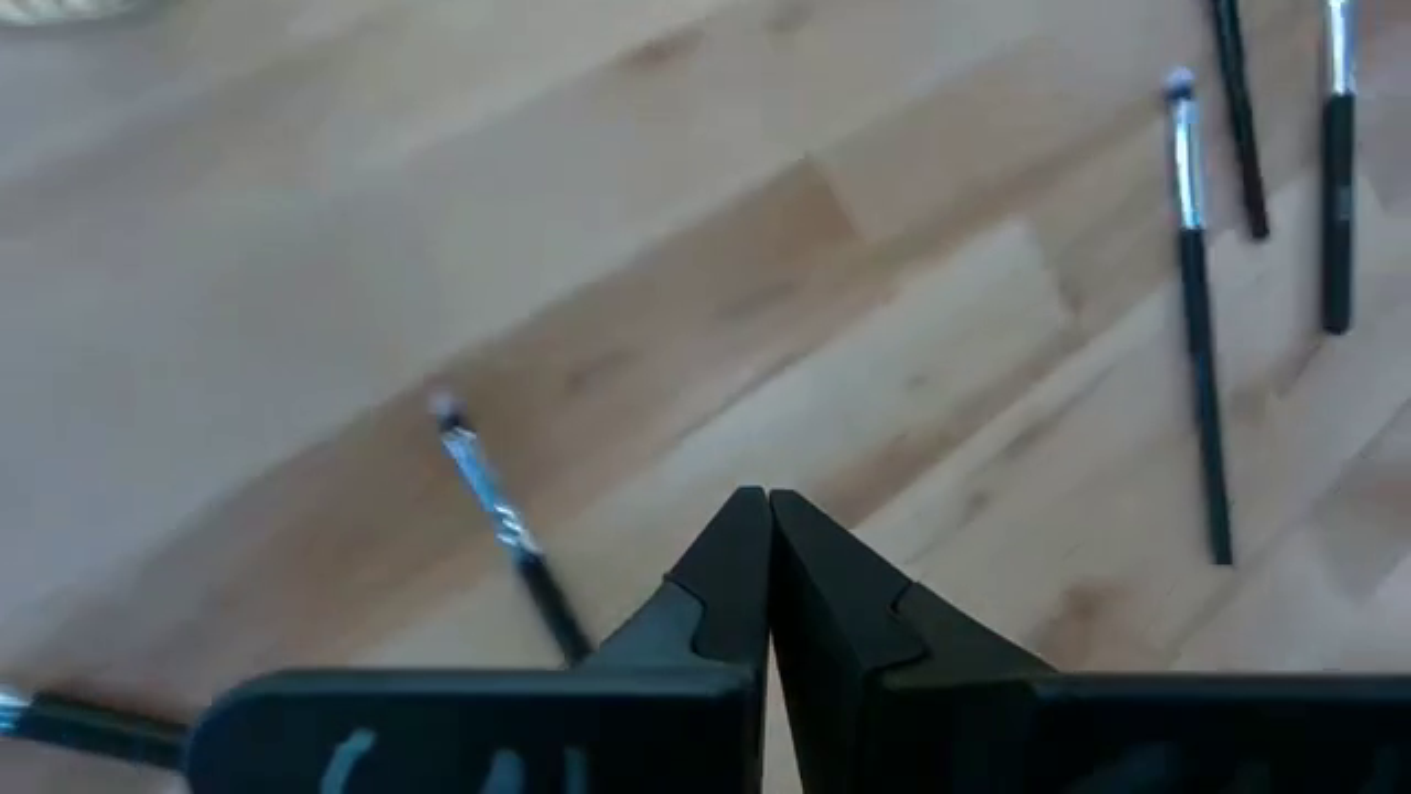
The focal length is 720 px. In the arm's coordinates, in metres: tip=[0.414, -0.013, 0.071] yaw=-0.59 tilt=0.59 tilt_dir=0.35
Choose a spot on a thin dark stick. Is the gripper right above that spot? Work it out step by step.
Thin dark stick: at (1178, 89)
Where the gripper would land: (653, 514)
Offset right in the image ≈ 0.167 m
Offset up in the image ≈ 0.132 m
Image right, in the arm's axes = (cos(yaw), sin(yaw)) = (cos(-0.59), sin(-0.59)) = (0.831, -0.556)
Image up, in the arm's axes = (-sin(yaw), cos(yaw)) = (0.556, 0.831)
Move = offset right × image right + offset up × image up = 0.167 × (0.831, -0.556) + 0.132 × (0.556, 0.831) = (0.212, 0.017) m
New position = tip + move = (0.414, -0.013) + (0.212, 0.017) = (0.626, 0.004) m
Distance to move = √(0.212² + 0.017²) = 0.213 m
Lined up (within 0.02 m)? 0.213 ≥ 0.02, so no
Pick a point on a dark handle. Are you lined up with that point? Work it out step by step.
Dark handle: at (1339, 111)
Where the gripper would land: (653, 514)
Offset right in the image ≈ 0.238 m
Offset up in the image ≈ 0.135 m
Image right, in the arm's axes = (cos(yaw), sin(yaw)) = (cos(-0.59), sin(-0.59)) = (0.831, -0.556)
Image up, in the arm's axes = (-sin(yaw), cos(yaw)) = (0.556, 0.831)
Move = offset right × image right + offset up × image up = 0.238 × (0.831, -0.556) + 0.135 × (0.556, 0.831) = (0.273, -0.020) m
New position = tip + move = (0.414, -0.013) + (0.273, -0.020) = (0.687, -0.033) m
Distance to move = √(0.273² + (-0.020)²) = 0.274 m
Lined up (within 0.02 m)? 0.274 ≥ 0.02, so no
